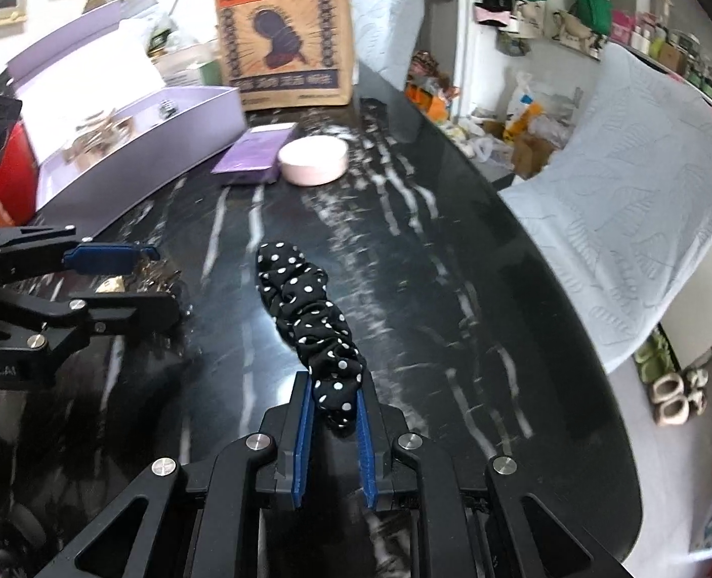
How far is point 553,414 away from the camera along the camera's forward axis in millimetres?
118

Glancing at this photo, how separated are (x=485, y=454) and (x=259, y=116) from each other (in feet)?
1.308

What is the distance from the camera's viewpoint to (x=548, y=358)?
0.136 m

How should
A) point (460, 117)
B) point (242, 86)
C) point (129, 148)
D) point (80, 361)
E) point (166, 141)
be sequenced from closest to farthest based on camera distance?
point (80, 361), point (129, 148), point (166, 141), point (242, 86), point (460, 117)

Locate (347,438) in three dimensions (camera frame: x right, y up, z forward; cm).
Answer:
(-0.3, -6.1, 11.7)

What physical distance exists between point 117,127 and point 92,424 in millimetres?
386

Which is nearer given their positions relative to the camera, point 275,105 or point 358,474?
point 358,474

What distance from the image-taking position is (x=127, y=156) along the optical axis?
19.8cm

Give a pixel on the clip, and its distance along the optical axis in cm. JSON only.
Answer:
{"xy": [147, 276], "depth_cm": 14.2}

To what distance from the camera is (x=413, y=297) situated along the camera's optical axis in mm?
160

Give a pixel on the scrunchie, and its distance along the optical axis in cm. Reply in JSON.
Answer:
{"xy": [307, 307], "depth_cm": 12.7}

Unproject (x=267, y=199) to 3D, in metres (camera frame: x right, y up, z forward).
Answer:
(-0.064, 0.066, 0.216)

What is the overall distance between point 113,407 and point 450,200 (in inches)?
9.91

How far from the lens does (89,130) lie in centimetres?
22.6

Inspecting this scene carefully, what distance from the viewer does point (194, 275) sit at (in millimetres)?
172

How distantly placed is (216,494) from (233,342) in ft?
0.322

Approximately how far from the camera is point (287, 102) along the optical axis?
0.332 meters

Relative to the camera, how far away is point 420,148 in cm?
26.4

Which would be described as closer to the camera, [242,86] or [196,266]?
[196,266]
